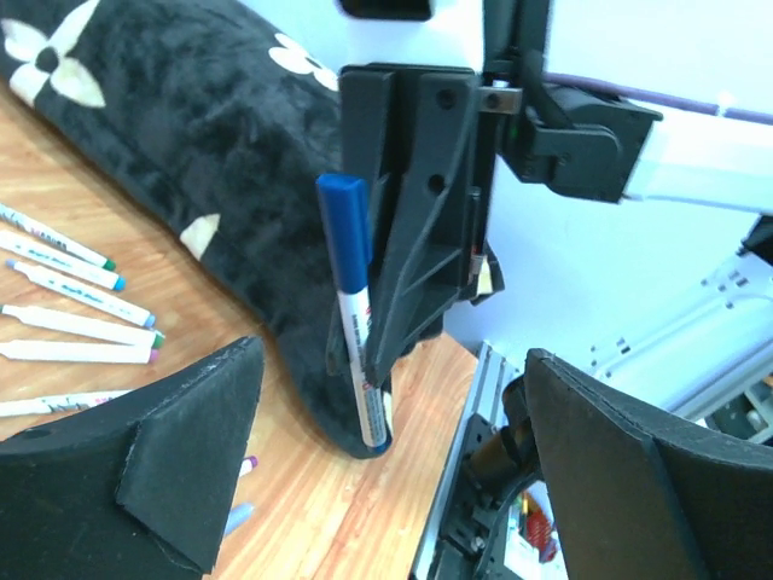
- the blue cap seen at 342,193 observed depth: 0.138 m.
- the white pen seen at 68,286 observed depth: 0.368 m.
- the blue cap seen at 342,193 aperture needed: 0.014 m.
